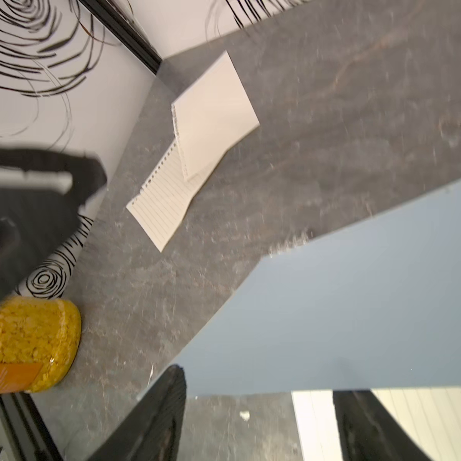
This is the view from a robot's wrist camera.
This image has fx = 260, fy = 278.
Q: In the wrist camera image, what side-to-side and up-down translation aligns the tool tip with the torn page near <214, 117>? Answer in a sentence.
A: Lining the jaws up with the torn page near <214, 117> requires a translation of 3.0 in to the left and 2.0 in up.
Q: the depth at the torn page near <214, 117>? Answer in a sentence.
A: The torn page near <214, 117> appears at a camera distance of 16.8 in.
